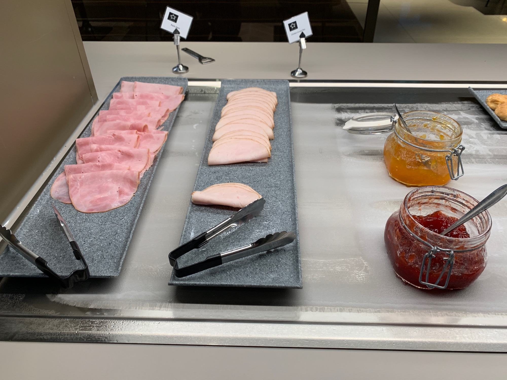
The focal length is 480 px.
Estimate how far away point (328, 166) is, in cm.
80.5
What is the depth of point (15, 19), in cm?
73.6
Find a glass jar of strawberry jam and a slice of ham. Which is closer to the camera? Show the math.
Glass jar of strawberry jam: pixel (432, 246), depth ≈ 55.6 cm
Slice of ham: pixel (77, 169), depth ≈ 76.7 cm
Compare the depths: 55.6 < 76.7
Answer: glass jar of strawberry jam
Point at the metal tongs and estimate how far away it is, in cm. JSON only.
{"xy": [232, 252], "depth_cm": 60.0}
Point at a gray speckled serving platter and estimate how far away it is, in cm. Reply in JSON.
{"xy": [261, 224], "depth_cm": 68.7}
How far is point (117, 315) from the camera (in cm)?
58.3
